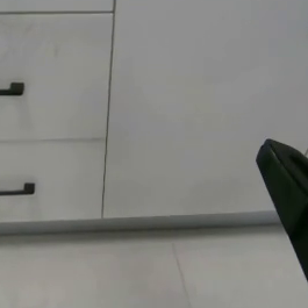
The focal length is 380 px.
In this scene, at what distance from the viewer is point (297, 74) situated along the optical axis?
26.84 inches

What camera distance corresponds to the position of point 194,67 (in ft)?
2.06

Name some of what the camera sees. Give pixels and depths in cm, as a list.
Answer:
- floor (68, 301): 74.5 cm

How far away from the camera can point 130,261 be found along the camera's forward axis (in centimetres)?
84.5

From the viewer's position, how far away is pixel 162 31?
58.1 cm

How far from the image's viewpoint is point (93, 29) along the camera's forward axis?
55.3 centimetres

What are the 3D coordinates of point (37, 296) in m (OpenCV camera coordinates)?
(-0.238, 0.293, 0.740)

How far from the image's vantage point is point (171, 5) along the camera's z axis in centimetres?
56.1

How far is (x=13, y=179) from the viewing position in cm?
68.2

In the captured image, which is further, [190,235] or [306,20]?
[190,235]

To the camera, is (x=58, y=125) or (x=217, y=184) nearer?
(x=58, y=125)

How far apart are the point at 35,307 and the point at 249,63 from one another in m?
0.60

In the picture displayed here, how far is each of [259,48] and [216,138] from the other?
172 mm

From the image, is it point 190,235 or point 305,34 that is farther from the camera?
point 190,235

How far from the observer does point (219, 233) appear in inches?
37.24

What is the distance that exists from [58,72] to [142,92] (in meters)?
0.14

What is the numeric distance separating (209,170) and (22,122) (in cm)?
37.0

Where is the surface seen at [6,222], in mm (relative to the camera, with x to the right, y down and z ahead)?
(-329, 152, 804)
